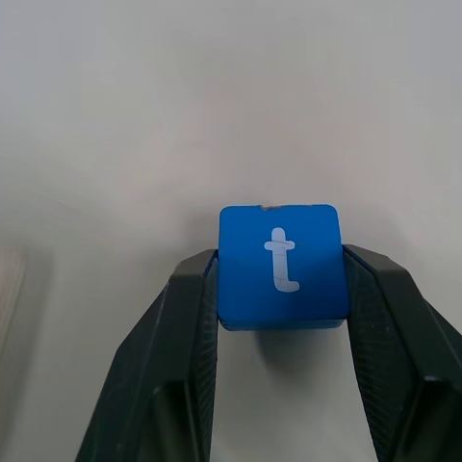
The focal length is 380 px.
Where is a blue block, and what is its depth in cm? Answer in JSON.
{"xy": [281, 267], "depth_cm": 9.4}
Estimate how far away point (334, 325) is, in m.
0.09
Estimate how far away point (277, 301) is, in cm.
9.0
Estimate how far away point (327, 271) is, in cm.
9.3
